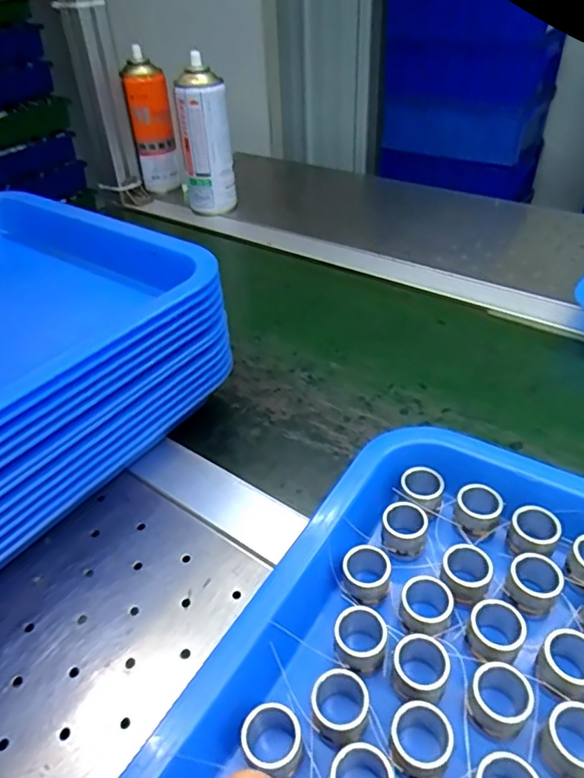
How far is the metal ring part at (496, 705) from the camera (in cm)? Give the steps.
Endpoints: (501, 662), (501, 739)
Physical size ≈ 3.4 cm
Apparent size = 739 - 662 = 77 px
Focal length ≈ 550 px
Distance from the camera = focal length * physical size / apparent size = 550 * 3.4 / 77 = 24.3 cm
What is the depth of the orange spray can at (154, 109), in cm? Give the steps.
Endpoints: (134, 43), (166, 194)
Physical size ≈ 21.3 cm
Apparent size = sqrt((166 - 134)^2 + (194 - 43)^2) = 154 px
Distance from the camera = focal length * physical size / apparent size = 550 * 21.3 / 154 = 76.1 cm
